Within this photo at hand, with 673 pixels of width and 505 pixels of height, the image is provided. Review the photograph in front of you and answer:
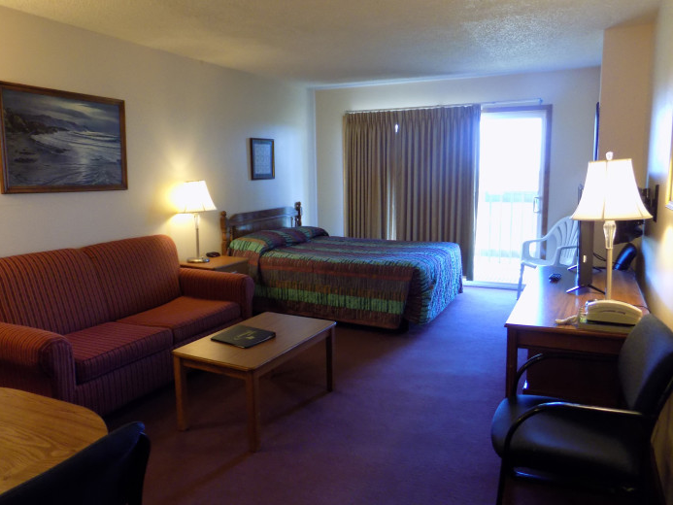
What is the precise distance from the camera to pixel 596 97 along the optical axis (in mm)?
5392

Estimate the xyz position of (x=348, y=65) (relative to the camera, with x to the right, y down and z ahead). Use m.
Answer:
(0.12, -1.85, 5.08)

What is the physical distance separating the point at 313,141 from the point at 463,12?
11.6ft

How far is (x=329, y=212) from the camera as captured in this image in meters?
6.85

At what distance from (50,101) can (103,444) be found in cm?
308

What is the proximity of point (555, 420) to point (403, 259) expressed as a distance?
2.57 m

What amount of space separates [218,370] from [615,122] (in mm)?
3384

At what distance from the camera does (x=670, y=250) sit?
2283mm

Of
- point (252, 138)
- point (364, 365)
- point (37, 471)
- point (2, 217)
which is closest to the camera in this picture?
point (37, 471)

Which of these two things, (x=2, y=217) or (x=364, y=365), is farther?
(x=364, y=365)

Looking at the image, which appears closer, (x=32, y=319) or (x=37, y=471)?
(x=37, y=471)

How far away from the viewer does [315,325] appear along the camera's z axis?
3221 millimetres

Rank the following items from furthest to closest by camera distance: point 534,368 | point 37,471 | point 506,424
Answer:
point 534,368, point 506,424, point 37,471

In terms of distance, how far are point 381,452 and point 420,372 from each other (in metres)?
1.10

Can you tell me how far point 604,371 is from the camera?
2.48 metres

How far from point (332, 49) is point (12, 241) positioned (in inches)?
113

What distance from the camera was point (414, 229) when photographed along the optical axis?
6233mm

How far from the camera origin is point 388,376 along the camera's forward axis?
3.55 meters

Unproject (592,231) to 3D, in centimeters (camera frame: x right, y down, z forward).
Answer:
(148, -12, 296)

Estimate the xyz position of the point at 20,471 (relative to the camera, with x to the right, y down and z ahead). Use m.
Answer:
(-0.76, 0.53, 1.23)

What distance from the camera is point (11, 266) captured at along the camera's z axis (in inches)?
119

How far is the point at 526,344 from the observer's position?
7.46 feet

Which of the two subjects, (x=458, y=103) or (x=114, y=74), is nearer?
(x=114, y=74)
